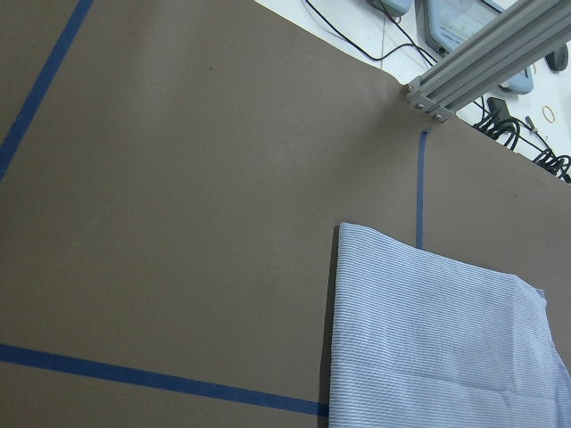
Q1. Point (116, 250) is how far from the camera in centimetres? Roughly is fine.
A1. About 31 cm

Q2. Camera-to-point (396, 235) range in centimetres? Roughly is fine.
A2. About 45 cm

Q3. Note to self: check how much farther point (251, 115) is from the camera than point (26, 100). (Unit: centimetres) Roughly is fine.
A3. About 10 cm

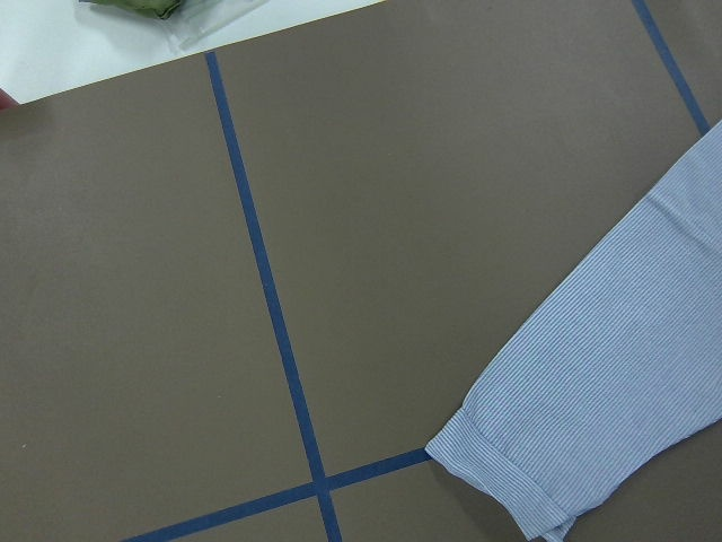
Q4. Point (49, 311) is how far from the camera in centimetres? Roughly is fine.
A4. About 44 cm

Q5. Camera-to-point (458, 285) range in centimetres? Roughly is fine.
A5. About 43 cm

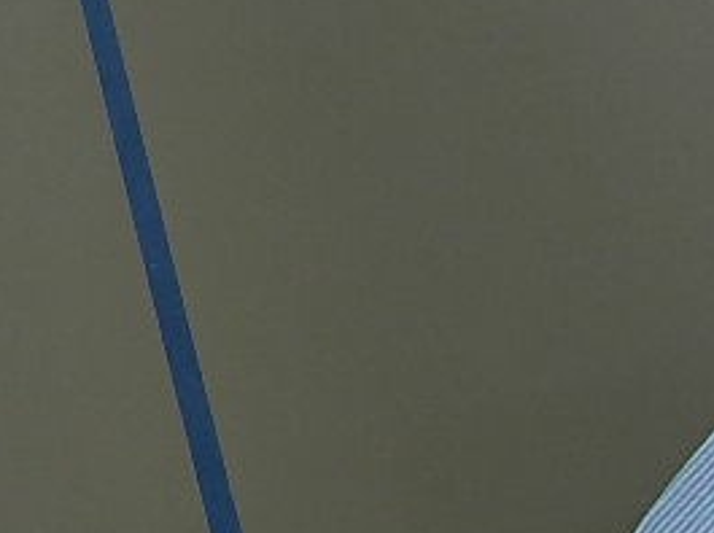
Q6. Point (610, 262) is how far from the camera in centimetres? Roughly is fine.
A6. About 43 cm

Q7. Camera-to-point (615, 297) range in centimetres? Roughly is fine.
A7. About 43 cm

